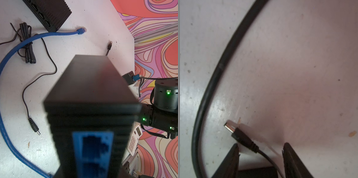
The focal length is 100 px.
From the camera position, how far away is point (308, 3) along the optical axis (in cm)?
7.1

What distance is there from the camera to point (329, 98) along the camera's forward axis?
0.094m

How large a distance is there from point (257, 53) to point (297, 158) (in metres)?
0.075

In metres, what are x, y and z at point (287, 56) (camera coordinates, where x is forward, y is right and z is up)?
(0.079, 0.013, 0.023)

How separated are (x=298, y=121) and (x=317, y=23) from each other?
74 millimetres

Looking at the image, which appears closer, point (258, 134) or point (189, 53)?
point (189, 53)

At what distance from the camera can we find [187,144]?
0.287 ft

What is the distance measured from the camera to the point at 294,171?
2.69 inches

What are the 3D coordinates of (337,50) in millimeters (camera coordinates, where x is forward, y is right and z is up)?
(83, 51, 27)

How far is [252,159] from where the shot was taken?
0.102m

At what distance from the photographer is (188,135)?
0.280ft

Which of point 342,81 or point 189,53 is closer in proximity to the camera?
point 189,53

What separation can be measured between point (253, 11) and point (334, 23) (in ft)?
0.185

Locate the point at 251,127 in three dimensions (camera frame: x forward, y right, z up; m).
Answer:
(0.092, -0.016, -0.032)

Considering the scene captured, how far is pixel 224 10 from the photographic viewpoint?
64 millimetres

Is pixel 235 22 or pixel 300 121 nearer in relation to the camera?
pixel 235 22

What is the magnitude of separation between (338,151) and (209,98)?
0.439 ft

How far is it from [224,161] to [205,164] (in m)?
0.048

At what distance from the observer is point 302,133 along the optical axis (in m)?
0.101

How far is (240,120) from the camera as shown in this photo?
0.289ft

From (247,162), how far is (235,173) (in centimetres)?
2.6
